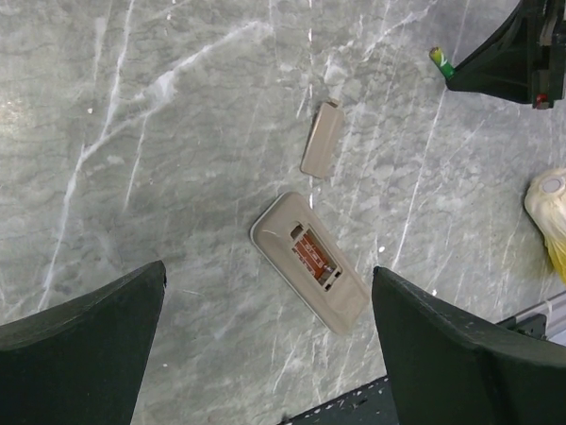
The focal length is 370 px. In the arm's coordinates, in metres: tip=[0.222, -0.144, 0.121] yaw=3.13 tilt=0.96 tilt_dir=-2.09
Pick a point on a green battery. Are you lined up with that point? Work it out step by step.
Green battery: at (436, 54)
Going straight down, the gripper lands at: (176, 242)
Error right in the picture ≈ 0.252 m
Error up in the picture ≈ 0.171 m
Picture right, in the arm's axes = (cos(yaw), sin(yaw)) = (cos(3.13), sin(3.13)) = (-1.000, 0.012)
Picture up, in the arm's axes = (-sin(yaw), cos(yaw)) = (-0.012, -1.000)
Move = error right · picture right + error up · picture up = 0.252 · (-1.000, 0.012) + 0.171 · (-0.012, -1.000) = (-0.254, -0.168) m
Goal = tip + move = (0.222, -0.144) + (-0.254, -0.168) = (-0.032, -0.312) m
Length of the move = √((-0.254)² + (-0.168)²) = 0.305 m
Lined up (within 0.02 m)? 0.305 ≥ 0.02, so no
